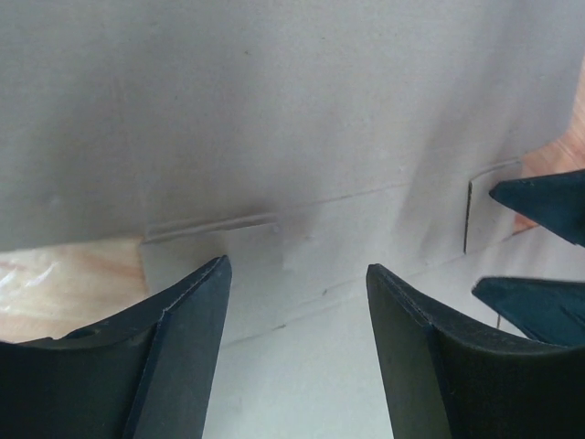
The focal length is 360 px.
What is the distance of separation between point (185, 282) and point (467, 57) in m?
0.194

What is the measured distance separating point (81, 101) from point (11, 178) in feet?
0.109

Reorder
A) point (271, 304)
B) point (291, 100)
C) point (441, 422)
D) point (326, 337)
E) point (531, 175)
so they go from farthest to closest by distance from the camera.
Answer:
point (531, 175) > point (326, 337) > point (271, 304) > point (291, 100) > point (441, 422)

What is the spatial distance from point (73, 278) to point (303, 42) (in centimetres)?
12.9

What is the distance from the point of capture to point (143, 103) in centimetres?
12.6

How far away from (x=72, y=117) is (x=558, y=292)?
199 millimetres

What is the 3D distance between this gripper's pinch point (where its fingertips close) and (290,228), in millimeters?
26

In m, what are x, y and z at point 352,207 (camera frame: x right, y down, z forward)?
(0.028, -0.008, 0.185)

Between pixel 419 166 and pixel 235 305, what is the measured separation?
0.126 m

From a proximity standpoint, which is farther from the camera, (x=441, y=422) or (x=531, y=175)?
(x=531, y=175)

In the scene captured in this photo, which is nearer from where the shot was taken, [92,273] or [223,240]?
[92,273]

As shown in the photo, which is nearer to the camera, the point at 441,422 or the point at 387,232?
the point at 441,422

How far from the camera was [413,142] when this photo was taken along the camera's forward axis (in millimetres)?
196

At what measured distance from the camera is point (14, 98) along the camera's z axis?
0.354 feet

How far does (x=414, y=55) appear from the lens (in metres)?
0.181

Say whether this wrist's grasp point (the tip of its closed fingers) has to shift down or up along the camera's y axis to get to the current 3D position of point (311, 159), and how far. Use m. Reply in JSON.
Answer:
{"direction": "up", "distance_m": 0.048}

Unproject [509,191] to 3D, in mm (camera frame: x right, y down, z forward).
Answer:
(138, -20, 231)

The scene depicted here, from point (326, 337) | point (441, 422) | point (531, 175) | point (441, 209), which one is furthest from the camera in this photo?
point (531, 175)

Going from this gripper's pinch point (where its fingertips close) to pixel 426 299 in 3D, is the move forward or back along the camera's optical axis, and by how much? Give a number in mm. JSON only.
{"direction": "back", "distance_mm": 48}

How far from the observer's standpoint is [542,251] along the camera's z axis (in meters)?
0.302

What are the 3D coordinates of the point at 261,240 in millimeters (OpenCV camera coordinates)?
(-17, 8, 163)

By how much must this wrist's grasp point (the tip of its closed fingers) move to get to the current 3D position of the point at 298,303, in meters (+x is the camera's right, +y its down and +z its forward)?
(0.001, 0.023, 0.034)

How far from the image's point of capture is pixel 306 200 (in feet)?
0.558

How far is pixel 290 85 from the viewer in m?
0.152

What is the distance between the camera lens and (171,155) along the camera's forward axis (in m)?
0.135

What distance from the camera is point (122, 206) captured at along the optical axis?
131mm

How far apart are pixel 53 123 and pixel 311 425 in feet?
0.660
